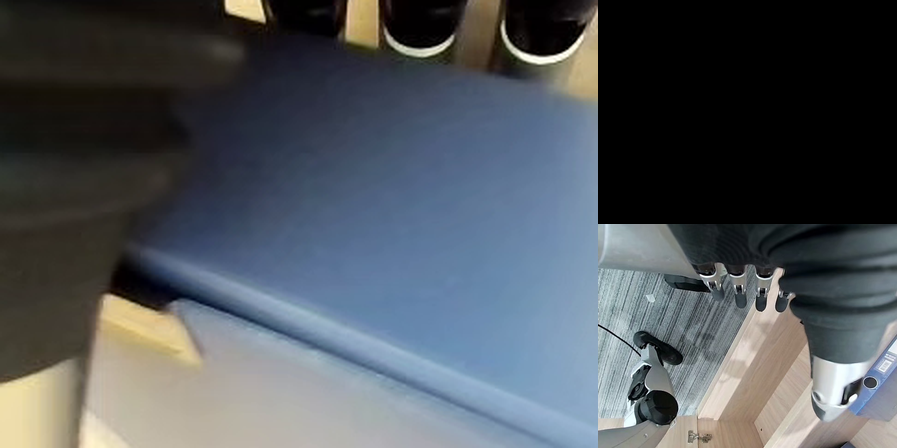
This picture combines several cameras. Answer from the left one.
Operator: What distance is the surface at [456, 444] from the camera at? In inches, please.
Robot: 2.4 in
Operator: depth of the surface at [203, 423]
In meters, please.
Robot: 0.111 m
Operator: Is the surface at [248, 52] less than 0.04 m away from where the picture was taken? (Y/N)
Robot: N
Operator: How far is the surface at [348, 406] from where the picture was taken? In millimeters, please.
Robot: 68 mm
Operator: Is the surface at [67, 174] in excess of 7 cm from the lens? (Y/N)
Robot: N
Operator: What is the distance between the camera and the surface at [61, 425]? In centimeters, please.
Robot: 5.9 cm
